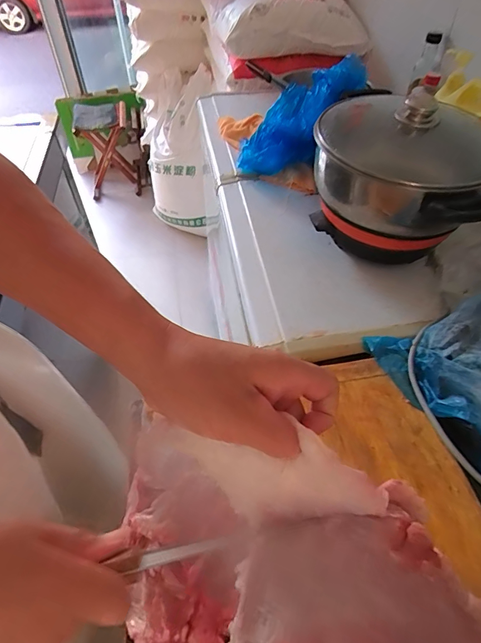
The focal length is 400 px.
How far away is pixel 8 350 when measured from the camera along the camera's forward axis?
1.567ft

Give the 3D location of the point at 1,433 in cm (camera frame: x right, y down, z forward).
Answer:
(-22.3, 10.4, 38.6)

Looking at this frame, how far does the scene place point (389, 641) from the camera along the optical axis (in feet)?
0.822

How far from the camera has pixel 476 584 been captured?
397mm

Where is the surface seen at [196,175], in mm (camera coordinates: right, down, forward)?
(-207, -695, 1887)

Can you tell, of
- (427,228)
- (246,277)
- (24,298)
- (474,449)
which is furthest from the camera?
(246,277)

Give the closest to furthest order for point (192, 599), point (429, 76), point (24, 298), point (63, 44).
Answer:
point (24, 298)
point (192, 599)
point (429, 76)
point (63, 44)

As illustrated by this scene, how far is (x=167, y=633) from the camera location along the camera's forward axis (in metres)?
0.338

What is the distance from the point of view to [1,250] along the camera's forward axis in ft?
0.907

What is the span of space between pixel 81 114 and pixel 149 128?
0.423 meters

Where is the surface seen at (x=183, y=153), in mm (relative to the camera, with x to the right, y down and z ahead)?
(-273, -815, 1917)

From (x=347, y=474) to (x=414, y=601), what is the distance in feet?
0.279

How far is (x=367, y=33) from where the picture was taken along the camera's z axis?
114.6 cm

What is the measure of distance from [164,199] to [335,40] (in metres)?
1.109

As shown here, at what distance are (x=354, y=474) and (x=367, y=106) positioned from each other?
56.3 centimetres

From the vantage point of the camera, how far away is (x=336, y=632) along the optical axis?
25.1 centimetres

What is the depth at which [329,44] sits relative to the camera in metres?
1.176

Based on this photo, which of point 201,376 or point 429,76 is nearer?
point 201,376

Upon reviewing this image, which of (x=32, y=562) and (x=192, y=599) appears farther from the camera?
(x=192, y=599)

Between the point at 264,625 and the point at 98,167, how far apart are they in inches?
101.33

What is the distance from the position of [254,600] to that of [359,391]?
1.014ft

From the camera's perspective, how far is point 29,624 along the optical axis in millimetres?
230

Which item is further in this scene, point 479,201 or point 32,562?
point 479,201
